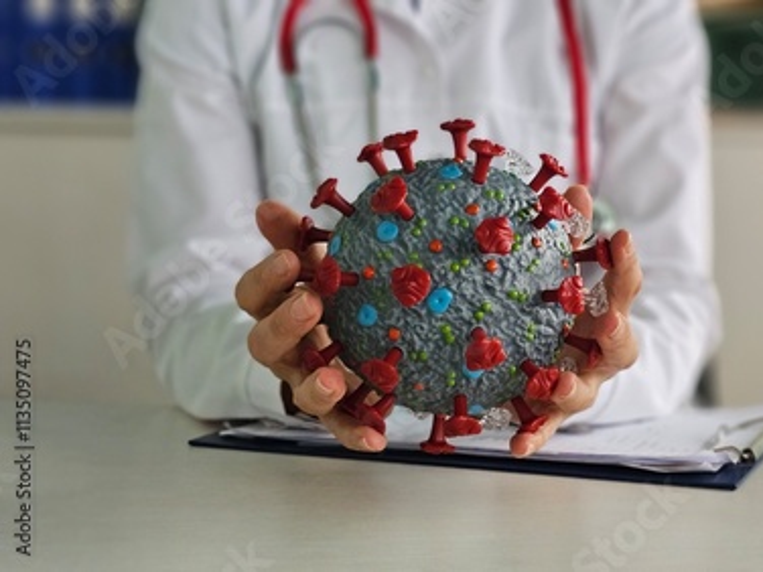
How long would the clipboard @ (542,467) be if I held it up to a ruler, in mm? 312 mm.
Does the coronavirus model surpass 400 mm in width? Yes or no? No.
